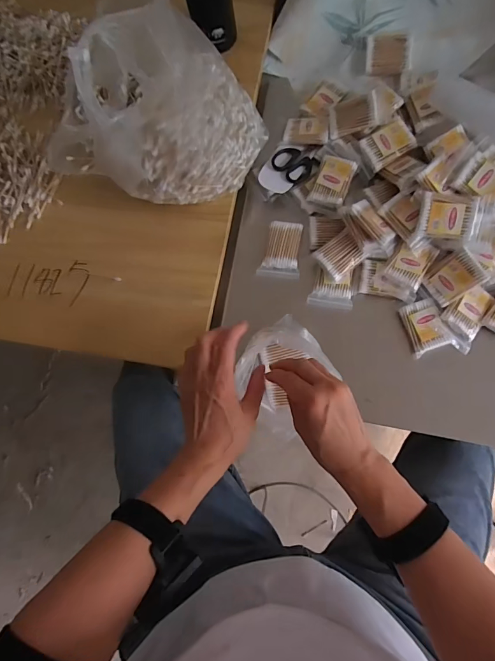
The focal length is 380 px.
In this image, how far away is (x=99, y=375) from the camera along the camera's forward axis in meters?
1.059

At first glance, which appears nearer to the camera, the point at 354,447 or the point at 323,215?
the point at 354,447

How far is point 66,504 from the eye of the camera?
975 millimetres

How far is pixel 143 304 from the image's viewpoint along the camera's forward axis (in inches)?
22.49

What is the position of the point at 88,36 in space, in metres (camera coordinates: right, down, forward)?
(-0.147, -0.272, 0.370)

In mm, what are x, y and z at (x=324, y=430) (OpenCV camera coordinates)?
(69, 90, 339)

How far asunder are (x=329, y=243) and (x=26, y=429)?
922 mm

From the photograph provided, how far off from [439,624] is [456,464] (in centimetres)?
28.4

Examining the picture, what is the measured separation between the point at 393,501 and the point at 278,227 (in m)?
0.415

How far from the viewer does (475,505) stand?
0.493m

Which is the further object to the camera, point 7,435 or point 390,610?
point 7,435

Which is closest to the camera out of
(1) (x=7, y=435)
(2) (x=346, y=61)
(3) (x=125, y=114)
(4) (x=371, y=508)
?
(4) (x=371, y=508)

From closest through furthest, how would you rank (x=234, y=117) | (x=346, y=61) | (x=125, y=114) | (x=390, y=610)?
(x=390, y=610)
(x=125, y=114)
(x=234, y=117)
(x=346, y=61)

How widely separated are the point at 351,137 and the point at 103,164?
1.187 ft

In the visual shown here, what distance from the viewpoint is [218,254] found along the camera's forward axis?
0.566m

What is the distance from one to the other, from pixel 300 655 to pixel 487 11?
2.697ft

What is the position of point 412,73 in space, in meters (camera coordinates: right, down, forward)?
(0.257, -0.398, 0.602)

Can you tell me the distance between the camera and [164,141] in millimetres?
483

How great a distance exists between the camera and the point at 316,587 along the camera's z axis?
0.370m

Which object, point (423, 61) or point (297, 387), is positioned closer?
point (297, 387)

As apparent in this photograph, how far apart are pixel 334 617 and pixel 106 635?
0.195 meters

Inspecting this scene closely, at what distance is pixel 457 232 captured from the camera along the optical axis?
1.673ft

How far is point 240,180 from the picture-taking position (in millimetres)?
561
